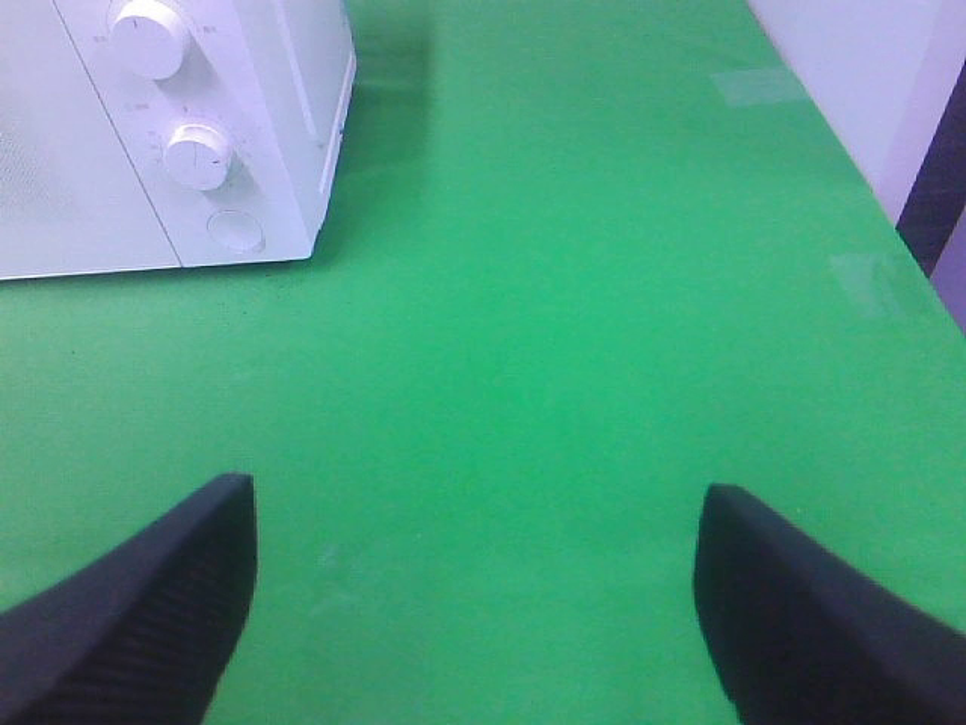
Operator: What horizontal-and-vertical displacement aligns the gripper with the microwave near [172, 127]?
[1] left by 0.177 m, up by 0.026 m
[2] right by 0.177 m, up by 0.026 m
[3] right by 0.177 m, down by 0.026 m
[4] left by 0.177 m, down by 0.026 m
Robot: 1
Operator: How far forward must the end effector still travel before its fingertips come level with the microwave?
[1] 0.724 m
[2] 0.370 m
[3] 1.416 m
[4] 2.771 m
Robot: 2
